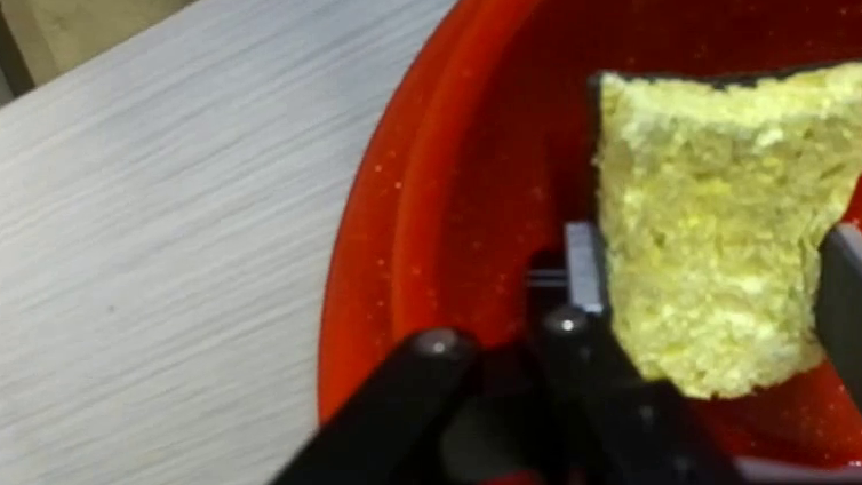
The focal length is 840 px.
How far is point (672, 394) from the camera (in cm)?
10.3
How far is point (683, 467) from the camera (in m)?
0.091
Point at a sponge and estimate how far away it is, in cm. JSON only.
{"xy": [729, 159], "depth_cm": 15.0}
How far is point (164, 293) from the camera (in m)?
0.215
